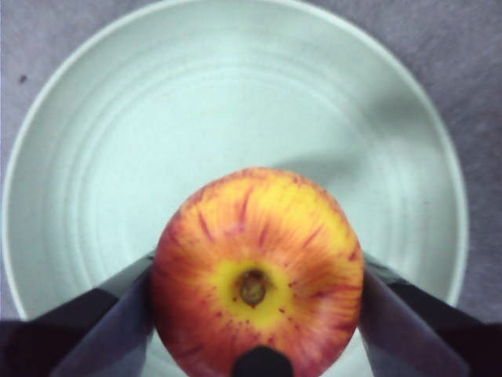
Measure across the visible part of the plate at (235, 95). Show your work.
Real size: about 18.9 cm
Edge pixels: (9, 162), (452, 147)
Size in pixels = sqrt((452 - 9)^2 + (162 - 147)^2) = 443 px
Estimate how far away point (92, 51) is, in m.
0.155
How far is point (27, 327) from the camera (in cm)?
6.0
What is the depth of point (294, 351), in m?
0.094
